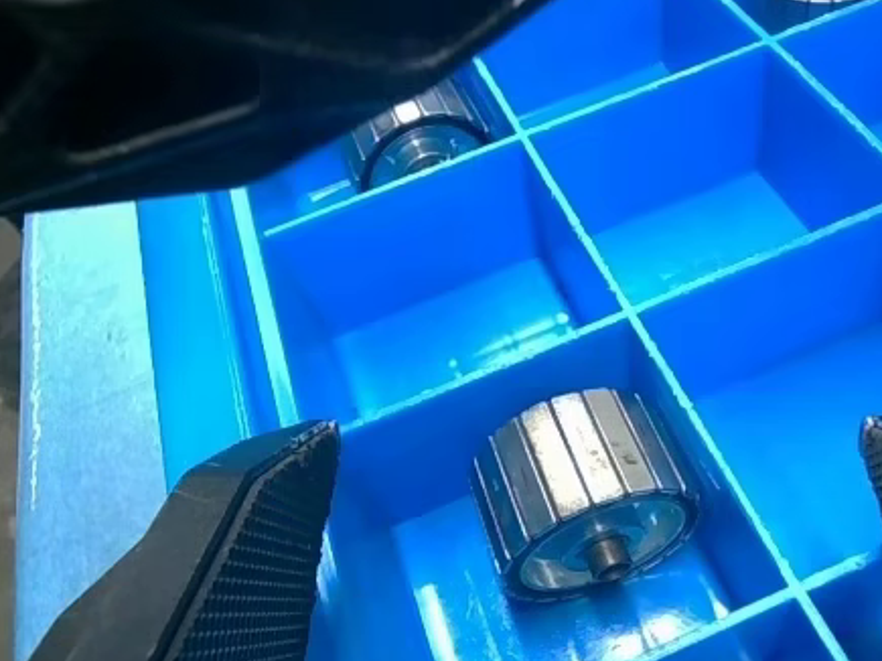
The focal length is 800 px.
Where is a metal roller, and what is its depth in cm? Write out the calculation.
Location: (584, 487)
Edge pixels: (484, 523), (680, 457)
Size in the image = sqrt((680 - 484)^2 + (523 - 457)^2) = 207 px
True size ≈ 3.2 cm
Distance = focal length * true size / size in the image = 800 * 3.2 / 207 = 12.4 cm
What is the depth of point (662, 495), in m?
0.120
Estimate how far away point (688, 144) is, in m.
0.173
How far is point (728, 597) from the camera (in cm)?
13.4
